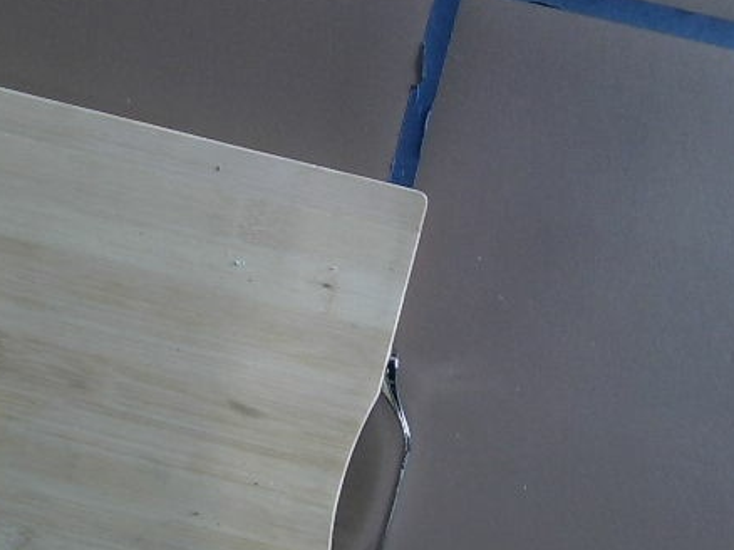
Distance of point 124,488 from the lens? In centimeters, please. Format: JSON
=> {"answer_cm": 31.0}
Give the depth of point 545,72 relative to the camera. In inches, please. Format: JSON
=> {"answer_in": 12.6}
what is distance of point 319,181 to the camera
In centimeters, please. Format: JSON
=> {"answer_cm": 30.9}
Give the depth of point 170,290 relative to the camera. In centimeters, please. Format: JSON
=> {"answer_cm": 30.6}
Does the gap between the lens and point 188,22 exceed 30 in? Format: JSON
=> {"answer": false}
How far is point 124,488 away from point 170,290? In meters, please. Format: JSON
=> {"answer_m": 0.084}
